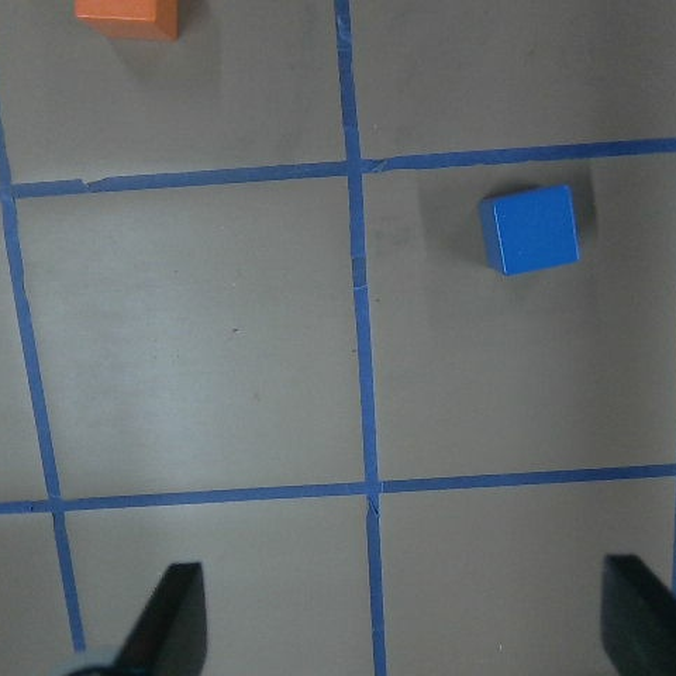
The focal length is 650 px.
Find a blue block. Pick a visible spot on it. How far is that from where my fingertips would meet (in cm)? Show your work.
Where the fingertips would meet: at (400, 578), depth ~ 16.0 cm
Blue block: at (527, 226), depth ~ 41.4 cm
Forward = object depth - fingertip depth = 41.4 - 16.0 = 25.4 cm
Right of the fingertips ~ 9.8 cm
Down from the fingertips ~ -12.8 cm
Straight-line distance = sqrt(forward**2 + right**2 + down**2) = sqrt(25.4**2 + 9.8**2 + (-12.8)**2) = 30.1 cm
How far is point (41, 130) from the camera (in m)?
0.45
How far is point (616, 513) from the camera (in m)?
0.51
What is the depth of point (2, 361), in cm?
48.5
